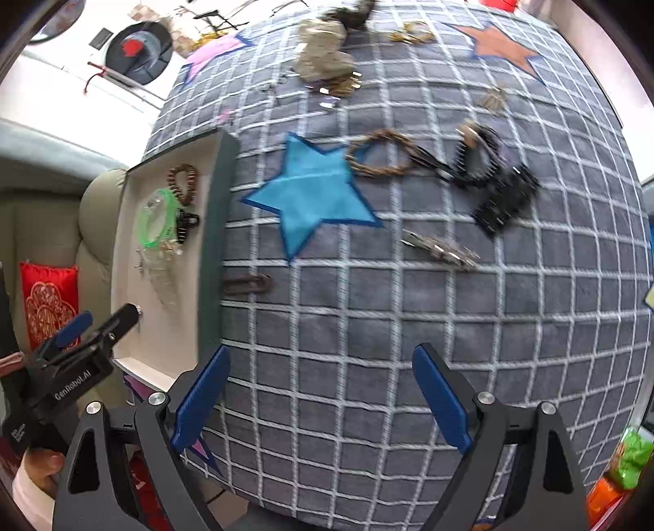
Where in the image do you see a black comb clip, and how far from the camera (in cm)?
(505, 200), 15.8 centimeters
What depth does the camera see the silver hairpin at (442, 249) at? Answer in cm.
approx. 17.4 centimeters
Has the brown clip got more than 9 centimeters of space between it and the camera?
yep
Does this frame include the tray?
yep
